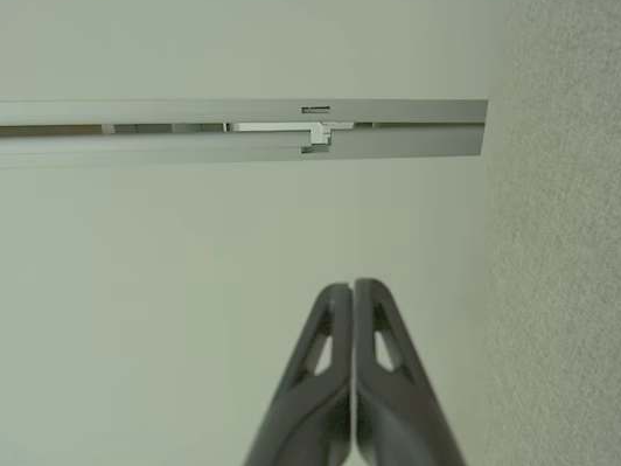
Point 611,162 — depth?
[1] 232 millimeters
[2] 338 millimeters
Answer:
1
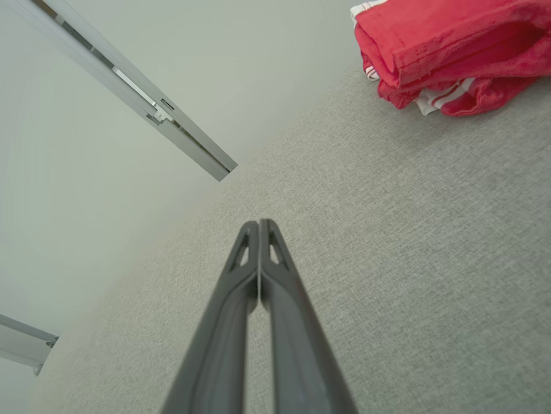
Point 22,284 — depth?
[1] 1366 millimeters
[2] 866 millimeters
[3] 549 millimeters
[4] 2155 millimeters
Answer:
2
